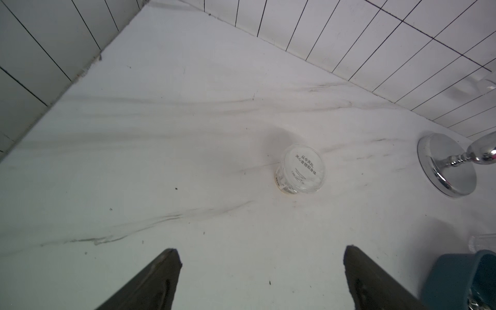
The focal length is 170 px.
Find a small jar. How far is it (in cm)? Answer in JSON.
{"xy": [301, 169], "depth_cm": 24.6}
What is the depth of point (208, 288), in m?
0.216
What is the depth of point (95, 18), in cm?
31.4
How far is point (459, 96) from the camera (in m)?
0.419
